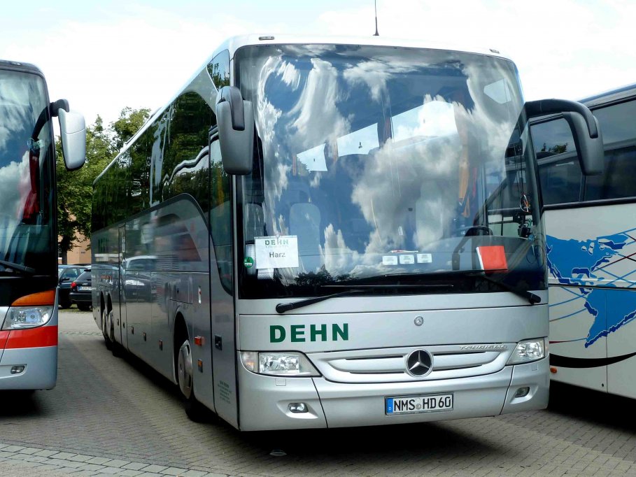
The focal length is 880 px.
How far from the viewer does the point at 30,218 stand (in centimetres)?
875

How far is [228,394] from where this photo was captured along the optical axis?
6.93m

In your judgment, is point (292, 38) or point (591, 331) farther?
point (591, 331)

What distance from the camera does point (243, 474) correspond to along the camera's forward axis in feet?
22.1

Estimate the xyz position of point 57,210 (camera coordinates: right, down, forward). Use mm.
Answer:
(-2712, -295, 9054)

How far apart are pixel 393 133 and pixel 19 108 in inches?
168

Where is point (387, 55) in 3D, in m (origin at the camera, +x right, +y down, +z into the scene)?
(0.56, -1.48, 7.10)

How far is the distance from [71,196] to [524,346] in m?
46.0

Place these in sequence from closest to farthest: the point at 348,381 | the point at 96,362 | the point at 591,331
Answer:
the point at 348,381
the point at 591,331
the point at 96,362

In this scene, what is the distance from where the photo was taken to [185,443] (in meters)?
8.03

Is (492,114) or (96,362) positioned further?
(96,362)

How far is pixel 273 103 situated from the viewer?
672 cm

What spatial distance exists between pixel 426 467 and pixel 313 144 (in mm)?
2717

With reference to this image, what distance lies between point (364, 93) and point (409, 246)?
1.27m

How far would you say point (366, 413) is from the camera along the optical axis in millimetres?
6519

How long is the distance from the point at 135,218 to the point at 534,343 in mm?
6862

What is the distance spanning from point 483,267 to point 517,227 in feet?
1.52

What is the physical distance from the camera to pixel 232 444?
790cm

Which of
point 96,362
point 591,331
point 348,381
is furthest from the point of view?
point 96,362

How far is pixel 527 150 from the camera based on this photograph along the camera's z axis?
7.28m

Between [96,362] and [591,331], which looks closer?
[591,331]

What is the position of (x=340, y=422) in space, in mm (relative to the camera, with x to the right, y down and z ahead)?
(165, 1359, 6485)

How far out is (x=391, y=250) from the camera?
21.8ft
